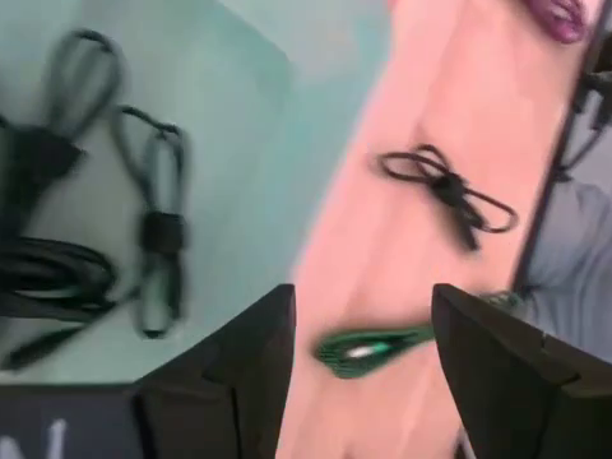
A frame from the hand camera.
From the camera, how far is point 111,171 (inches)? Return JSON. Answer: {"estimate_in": 7.3}
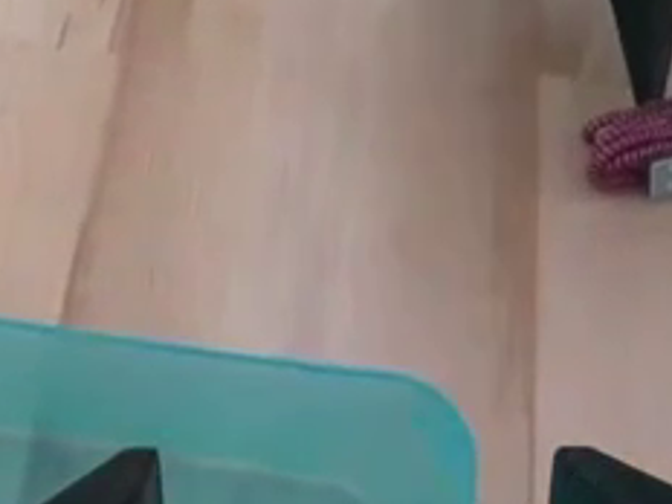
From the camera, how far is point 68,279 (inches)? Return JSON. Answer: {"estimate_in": 10.8}
